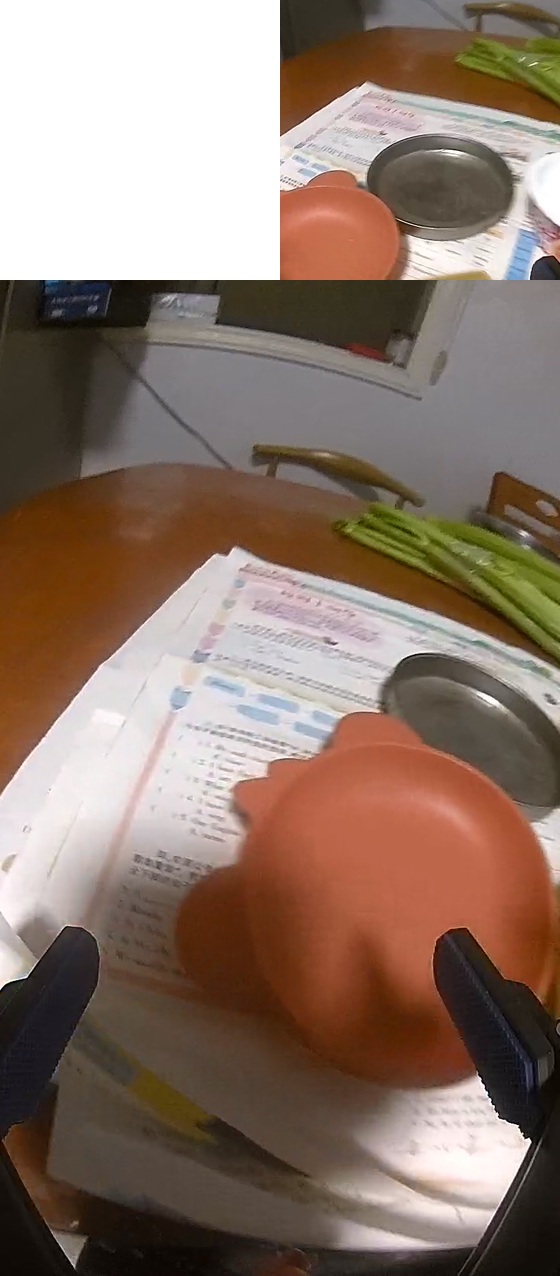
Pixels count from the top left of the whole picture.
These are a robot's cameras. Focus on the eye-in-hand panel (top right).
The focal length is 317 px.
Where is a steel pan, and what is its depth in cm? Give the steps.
Location: (441, 187)
Edges: (367, 187), (513, 187)
Size in the image = 513 - 367 = 146 px
Actual size ~ 14.0 cm
Depth = focal length * actual size / size in the image = 317 * 14.0 / 146 = 30.4 cm
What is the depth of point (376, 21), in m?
1.47
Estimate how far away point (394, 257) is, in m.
0.22
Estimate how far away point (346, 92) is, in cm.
49.0
